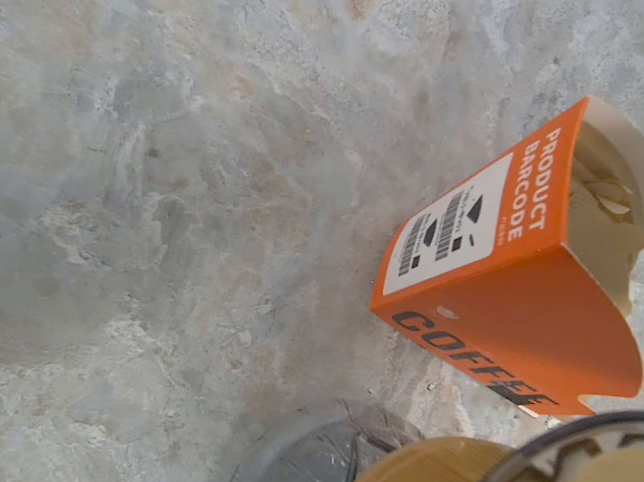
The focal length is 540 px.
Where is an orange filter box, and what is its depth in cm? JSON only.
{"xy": [491, 292], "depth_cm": 19.6}
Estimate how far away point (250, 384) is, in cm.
24.6
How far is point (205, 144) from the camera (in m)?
0.26
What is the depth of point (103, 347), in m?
0.23
